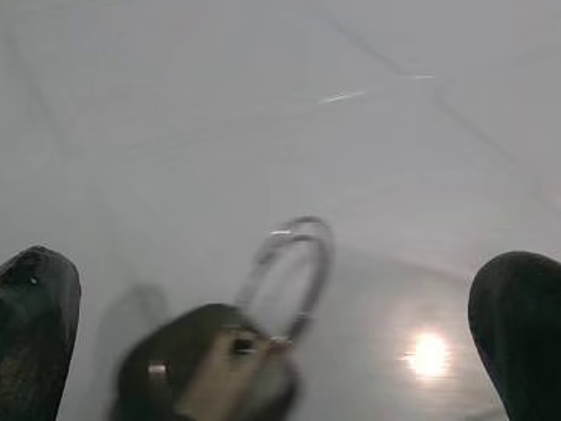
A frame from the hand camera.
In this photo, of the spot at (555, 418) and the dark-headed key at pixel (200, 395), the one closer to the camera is the spot at (555, 418).
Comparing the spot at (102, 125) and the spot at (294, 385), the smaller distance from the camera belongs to the spot at (294, 385).
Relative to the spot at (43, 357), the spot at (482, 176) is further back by 3.6 inches.
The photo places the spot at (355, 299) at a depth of 5.5 inches.
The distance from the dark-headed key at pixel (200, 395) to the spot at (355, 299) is 1.7 inches.
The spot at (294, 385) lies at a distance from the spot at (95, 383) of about 1.6 inches.
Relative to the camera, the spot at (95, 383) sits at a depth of 4.8 inches.
